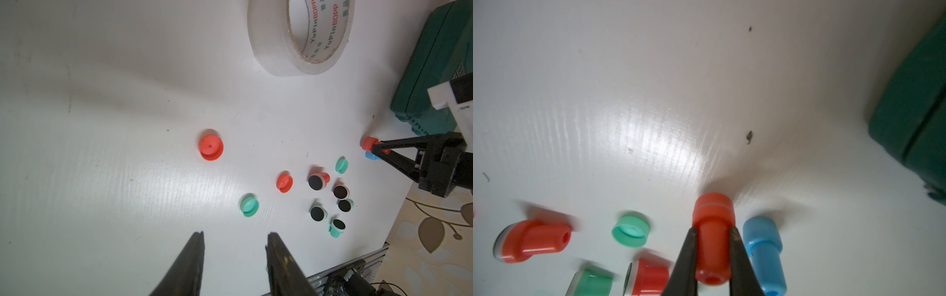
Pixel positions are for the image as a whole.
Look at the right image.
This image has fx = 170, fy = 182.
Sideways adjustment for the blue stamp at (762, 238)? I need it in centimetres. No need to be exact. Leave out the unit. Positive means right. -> +3
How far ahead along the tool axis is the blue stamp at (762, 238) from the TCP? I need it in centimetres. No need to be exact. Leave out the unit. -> 1
